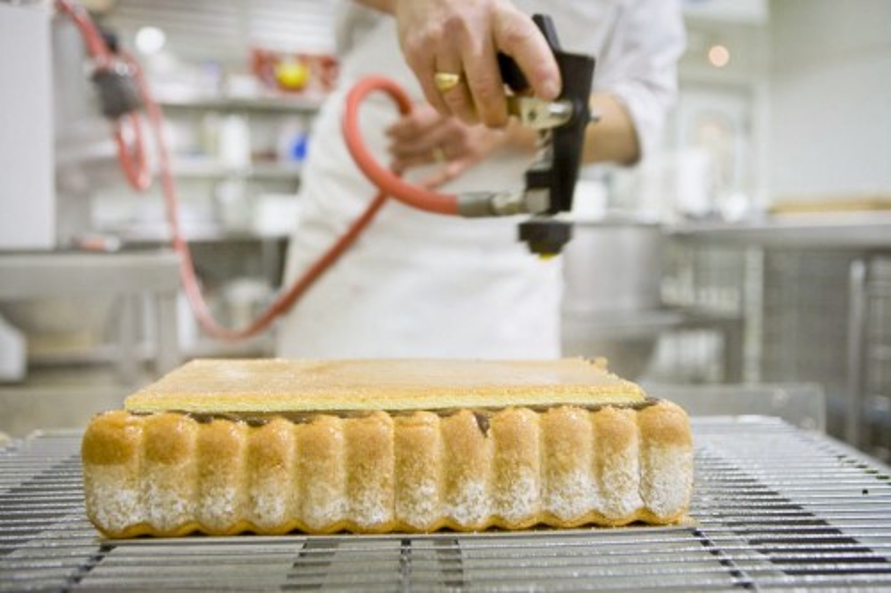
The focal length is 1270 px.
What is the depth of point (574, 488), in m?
0.548
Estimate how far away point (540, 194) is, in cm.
63.8
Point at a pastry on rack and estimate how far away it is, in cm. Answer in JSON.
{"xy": [382, 451], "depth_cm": 54.0}
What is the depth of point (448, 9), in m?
0.612
